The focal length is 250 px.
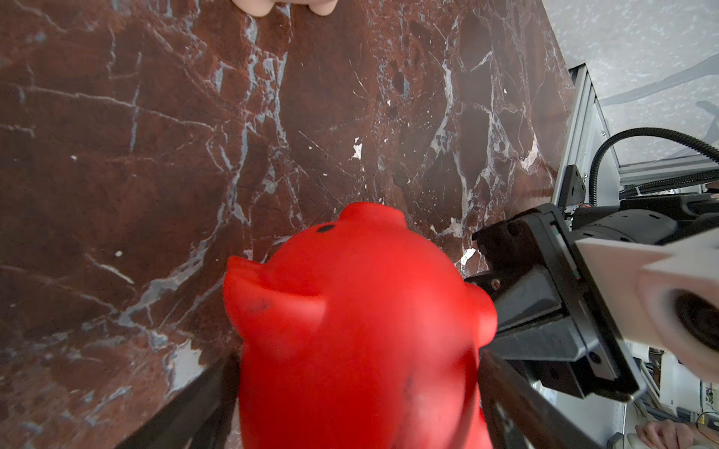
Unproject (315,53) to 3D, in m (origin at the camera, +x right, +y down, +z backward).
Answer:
(-0.028, -0.107, -0.170)

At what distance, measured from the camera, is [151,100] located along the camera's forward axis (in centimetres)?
12.0

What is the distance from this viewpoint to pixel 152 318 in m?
0.119

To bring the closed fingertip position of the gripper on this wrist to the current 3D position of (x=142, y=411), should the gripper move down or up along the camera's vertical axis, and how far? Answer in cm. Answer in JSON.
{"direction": "down", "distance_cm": 3.1}

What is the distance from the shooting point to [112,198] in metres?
0.112

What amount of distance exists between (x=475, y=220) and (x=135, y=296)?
0.279 meters

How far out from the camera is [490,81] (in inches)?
11.51

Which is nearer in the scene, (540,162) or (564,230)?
(564,230)

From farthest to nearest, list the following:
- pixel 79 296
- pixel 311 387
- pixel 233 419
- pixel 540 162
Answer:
pixel 540 162 > pixel 233 419 > pixel 79 296 > pixel 311 387

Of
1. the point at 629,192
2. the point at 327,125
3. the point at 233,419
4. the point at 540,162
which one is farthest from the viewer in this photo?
the point at 629,192

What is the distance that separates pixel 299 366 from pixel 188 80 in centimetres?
14.0

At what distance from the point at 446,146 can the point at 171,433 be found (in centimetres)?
25.6

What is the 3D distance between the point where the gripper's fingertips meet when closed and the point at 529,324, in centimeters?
9.6

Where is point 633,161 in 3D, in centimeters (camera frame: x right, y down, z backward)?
(66.1, -13.9, -60.2)

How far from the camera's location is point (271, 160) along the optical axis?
0.497 feet

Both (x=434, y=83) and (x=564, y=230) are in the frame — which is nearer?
(x=564, y=230)

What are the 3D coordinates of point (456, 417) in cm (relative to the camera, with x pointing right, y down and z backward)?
(3.1, 5.8, -8.0)

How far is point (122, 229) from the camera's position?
114mm

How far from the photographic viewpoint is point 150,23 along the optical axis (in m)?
0.121

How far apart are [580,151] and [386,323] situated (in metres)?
0.574

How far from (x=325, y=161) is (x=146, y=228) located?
103 millimetres

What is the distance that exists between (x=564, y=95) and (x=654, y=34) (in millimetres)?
164

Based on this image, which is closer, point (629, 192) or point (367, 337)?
point (367, 337)

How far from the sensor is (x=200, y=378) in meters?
0.079

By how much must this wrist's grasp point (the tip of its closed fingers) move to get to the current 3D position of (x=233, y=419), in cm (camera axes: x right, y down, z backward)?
(-6.7, 4.9, -4.1)

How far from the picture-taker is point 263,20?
150 millimetres

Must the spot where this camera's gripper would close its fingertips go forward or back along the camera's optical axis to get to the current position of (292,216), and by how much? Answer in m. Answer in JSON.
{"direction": "forward", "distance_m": 0.063}
